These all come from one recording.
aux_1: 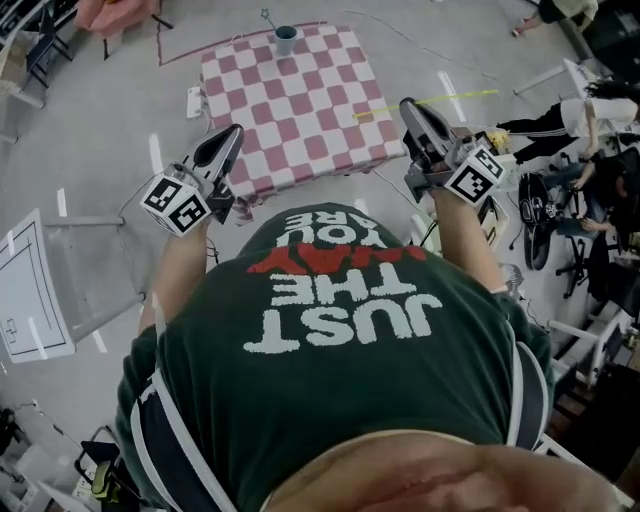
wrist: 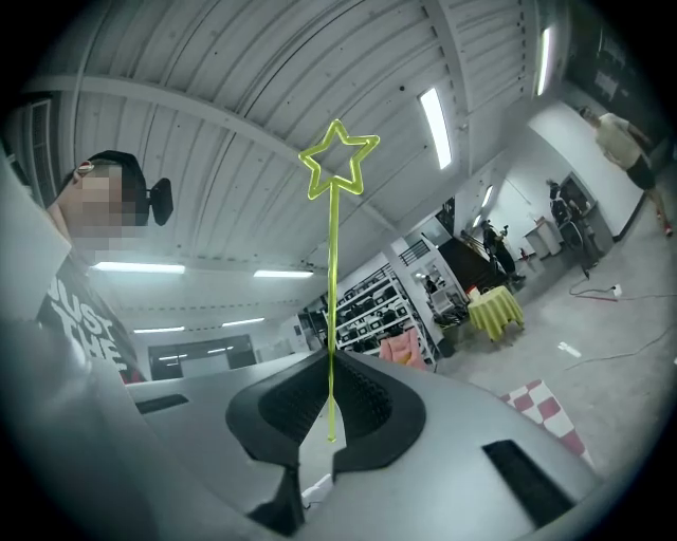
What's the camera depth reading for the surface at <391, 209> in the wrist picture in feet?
9.7

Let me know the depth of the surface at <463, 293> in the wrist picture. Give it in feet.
13.1

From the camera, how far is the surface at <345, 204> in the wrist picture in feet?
7.7

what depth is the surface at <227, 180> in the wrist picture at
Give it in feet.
4.3

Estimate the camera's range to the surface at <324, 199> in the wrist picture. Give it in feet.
6.9

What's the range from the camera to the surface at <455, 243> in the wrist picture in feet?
22.7

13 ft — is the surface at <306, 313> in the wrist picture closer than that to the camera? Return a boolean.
false

